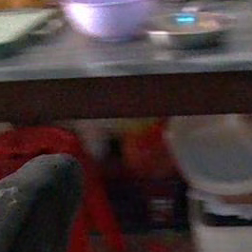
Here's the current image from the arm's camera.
In this image, the depth of the spot at pixel [87, 35] is roughly 0.649 m.
As far as I can tell, the spot at pixel [150, 27] is 0.618 m from the camera.
Seen from the camera, the spot at pixel [246, 147] lies at a depth of 1.021 m.
Between the spot at pixel [139, 60] and the spot at pixel [45, 184], the one that lies farther from the camera is the spot at pixel [139, 60].
The nearer to the camera, of the spot at pixel [95, 12] and the spot at pixel [236, 194], is the spot at pixel [95, 12].
